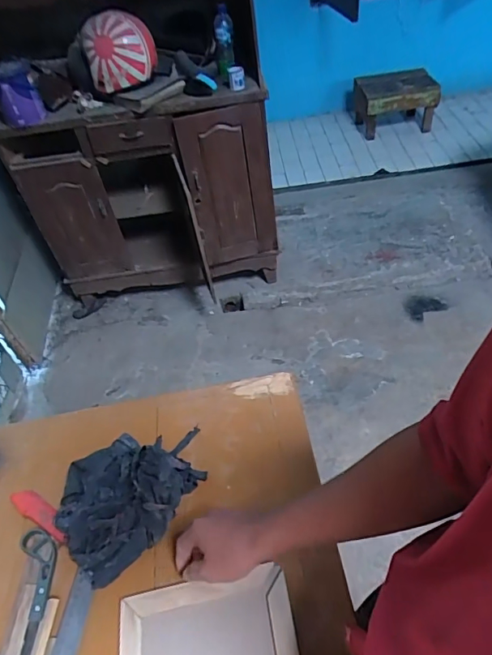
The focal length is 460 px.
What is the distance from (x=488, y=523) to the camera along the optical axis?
0.284 meters

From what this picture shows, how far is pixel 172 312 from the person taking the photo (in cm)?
213.5

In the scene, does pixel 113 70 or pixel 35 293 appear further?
pixel 35 293

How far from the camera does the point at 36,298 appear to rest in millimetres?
2080

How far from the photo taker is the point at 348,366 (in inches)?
72.39

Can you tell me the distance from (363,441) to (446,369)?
449 mm

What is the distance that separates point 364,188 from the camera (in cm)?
263.8

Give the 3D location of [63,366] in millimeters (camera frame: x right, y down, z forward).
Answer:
(-754, 160, 1919)

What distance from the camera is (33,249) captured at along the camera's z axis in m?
2.137

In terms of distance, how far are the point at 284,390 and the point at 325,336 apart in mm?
1181

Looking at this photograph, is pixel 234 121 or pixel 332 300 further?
pixel 332 300

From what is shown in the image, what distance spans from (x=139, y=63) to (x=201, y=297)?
1.016 meters

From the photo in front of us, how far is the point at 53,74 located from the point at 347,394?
1.513 metres

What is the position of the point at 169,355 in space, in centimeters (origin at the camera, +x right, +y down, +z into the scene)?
(-32.4, 12.0, 197.6)

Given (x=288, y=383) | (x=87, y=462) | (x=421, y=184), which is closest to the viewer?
(x=87, y=462)

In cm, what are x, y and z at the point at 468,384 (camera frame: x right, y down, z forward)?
(17.7, 4.6, 36.6)

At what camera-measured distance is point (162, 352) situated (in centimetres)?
198.8

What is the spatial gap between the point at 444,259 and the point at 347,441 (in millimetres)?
1081

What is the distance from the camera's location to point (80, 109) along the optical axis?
5.065 feet

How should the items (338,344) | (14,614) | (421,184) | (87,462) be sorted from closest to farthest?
(14,614), (87,462), (338,344), (421,184)

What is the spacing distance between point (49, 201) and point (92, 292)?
0.493 m

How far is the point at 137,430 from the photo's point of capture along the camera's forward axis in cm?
76.3

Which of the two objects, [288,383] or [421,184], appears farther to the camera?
[421,184]
